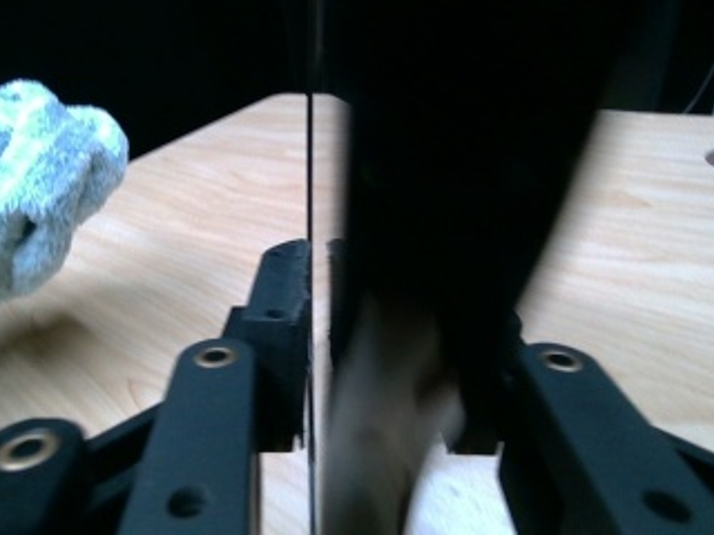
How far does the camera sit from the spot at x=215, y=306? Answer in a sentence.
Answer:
From the lens, the spot at x=215, y=306 is about 0.297 m away.
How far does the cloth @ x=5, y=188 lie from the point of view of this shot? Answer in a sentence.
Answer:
From the lens, the cloth @ x=5, y=188 is about 0.169 m away.
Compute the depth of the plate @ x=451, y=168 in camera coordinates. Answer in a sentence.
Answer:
The camera sees the plate @ x=451, y=168 at a depth of 0.054 m.
